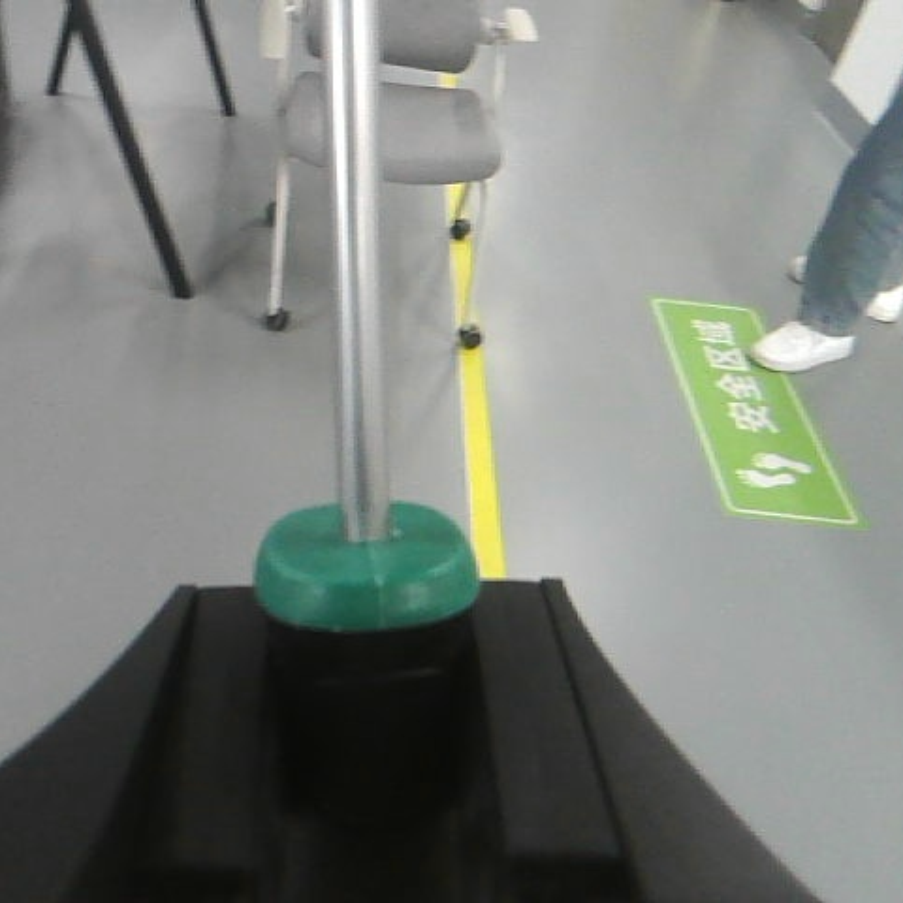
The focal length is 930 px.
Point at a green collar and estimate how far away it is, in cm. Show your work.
Pixel: (365, 565)
Edges: (254, 571), (474, 565)
Size in pixels = √((474 − 254)² + (571 − 565)²) = 220 px
Actual size ≈ 2.5 cm
Distance = focal length × actual size / size in pixels = 930 × 2.5 / 220 = 10.6 cm
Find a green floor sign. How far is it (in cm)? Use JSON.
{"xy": [755, 405], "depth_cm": 207.6}
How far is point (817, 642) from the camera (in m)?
1.577
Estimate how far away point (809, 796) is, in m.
1.356
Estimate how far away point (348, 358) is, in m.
0.098
